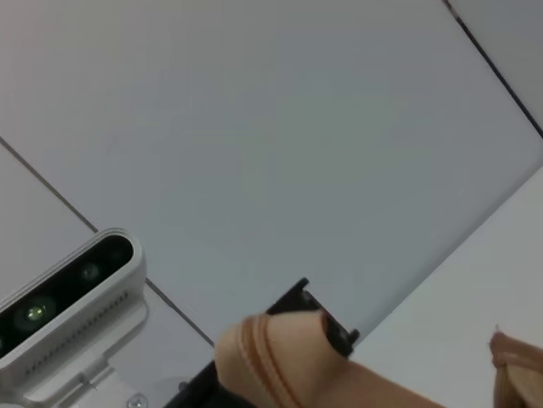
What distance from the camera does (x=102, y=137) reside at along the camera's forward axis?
682mm

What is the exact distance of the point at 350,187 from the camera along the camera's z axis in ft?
2.484

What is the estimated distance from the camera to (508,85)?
775mm

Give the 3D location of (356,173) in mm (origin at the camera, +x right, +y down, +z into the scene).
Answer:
(88, -32, 756)

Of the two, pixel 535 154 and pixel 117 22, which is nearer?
pixel 117 22

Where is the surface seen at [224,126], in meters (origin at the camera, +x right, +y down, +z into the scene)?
(-0.046, -0.075, 0.711)

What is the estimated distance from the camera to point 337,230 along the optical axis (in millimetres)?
761

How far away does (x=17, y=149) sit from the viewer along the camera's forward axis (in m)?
0.665

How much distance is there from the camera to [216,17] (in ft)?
2.269

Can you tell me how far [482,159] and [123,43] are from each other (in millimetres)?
393

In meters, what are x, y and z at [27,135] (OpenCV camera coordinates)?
(-0.218, -0.061, 0.665)

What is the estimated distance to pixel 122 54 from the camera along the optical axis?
2.212ft

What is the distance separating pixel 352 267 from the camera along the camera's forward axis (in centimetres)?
77.3

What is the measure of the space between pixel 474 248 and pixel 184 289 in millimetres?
301

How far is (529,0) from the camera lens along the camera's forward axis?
641 millimetres

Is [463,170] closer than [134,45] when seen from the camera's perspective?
No

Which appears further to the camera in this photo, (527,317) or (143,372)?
(143,372)

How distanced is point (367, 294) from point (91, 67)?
1.187 ft

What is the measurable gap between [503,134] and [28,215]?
49.3cm

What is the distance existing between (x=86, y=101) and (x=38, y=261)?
0.507ft

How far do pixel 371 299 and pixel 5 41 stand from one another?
437 mm
